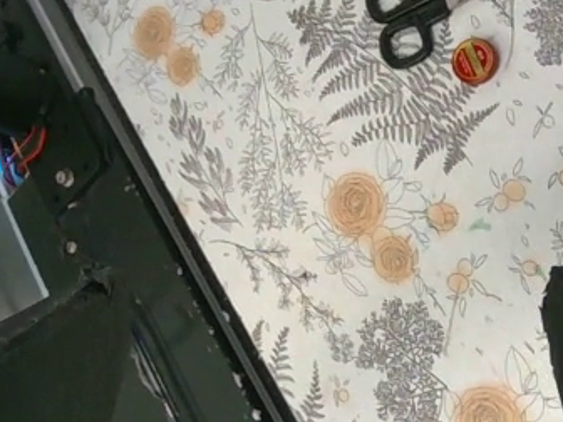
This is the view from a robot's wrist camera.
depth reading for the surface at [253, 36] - 494mm
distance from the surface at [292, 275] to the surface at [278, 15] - 172mm
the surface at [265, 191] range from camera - 483mm
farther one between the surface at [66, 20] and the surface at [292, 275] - The surface at [66, 20]
